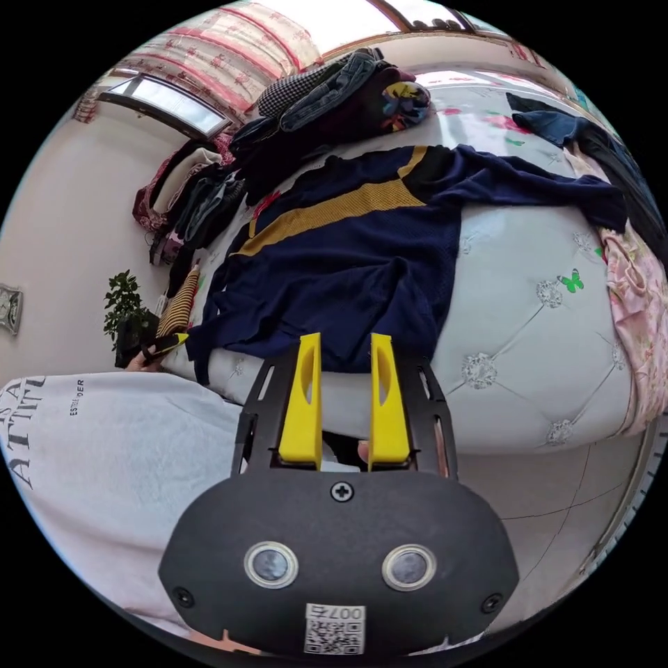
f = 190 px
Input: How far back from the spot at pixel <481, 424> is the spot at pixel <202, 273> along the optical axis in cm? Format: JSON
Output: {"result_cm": 57.2}
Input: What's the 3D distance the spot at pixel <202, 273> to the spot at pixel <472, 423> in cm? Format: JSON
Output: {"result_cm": 97.0}
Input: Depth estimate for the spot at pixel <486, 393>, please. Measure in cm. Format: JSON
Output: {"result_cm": 13.9}
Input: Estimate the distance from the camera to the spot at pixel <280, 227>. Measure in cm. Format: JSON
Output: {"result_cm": 39.4}
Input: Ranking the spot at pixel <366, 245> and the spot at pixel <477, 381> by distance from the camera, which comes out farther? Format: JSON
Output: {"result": "spot at pixel <366, 245>"}
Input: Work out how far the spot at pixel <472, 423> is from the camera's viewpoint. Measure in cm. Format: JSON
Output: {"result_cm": 14.2}
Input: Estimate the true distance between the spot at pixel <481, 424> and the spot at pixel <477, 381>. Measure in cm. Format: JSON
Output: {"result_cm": 4.1}
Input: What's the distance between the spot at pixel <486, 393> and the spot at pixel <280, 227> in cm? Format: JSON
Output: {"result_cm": 47.5}
